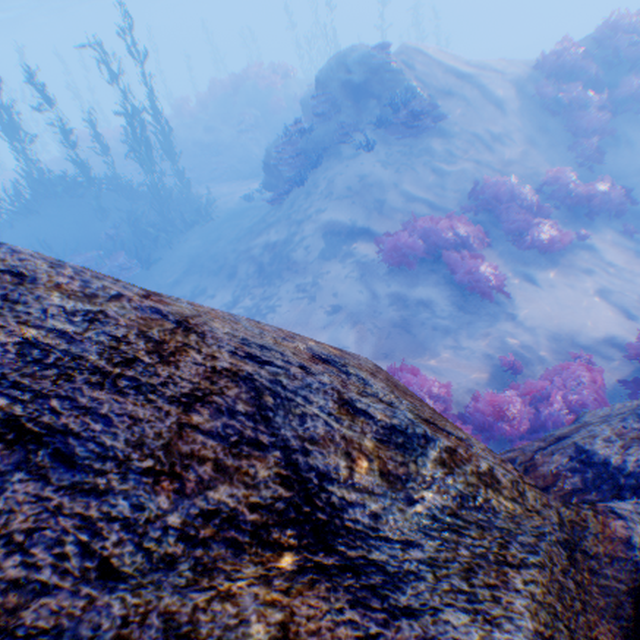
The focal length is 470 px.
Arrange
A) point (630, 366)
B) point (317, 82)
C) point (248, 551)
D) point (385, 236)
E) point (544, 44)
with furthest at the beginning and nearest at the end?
point (544, 44) → point (317, 82) → point (385, 236) → point (630, 366) → point (248, 551)

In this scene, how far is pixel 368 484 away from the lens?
137 centimetres

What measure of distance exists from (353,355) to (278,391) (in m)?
0.95

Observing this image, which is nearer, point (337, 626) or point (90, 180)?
point (337, 626)

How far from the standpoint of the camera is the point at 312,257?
12471mm

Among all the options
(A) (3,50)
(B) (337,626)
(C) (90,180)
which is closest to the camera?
(B) (337,626)

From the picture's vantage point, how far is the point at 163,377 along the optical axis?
1384 mm

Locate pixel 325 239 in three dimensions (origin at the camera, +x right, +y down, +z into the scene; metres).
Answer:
(0.17, -2.09, 12.67)

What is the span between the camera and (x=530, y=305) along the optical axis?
9.94 meters

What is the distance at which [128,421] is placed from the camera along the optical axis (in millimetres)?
1236

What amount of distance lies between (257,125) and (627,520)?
2583 cm

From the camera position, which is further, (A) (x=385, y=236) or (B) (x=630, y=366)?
(A) (x=385, y=236)

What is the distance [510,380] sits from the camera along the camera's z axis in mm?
7821

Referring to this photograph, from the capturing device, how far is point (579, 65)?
14771 millimetres

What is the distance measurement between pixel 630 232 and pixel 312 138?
9.49 metres

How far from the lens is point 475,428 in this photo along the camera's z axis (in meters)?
6.97

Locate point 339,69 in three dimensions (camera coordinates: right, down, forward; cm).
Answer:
(61, -767, 1514)

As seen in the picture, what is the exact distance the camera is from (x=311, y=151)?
1534 centimetres

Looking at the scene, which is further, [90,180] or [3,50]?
[3,50]

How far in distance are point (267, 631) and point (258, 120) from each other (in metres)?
27.5

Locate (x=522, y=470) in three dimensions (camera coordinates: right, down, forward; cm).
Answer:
(136, 102, 306)

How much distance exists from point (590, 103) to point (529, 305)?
829 centimetres

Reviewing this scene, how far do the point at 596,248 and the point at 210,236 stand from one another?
1240cm
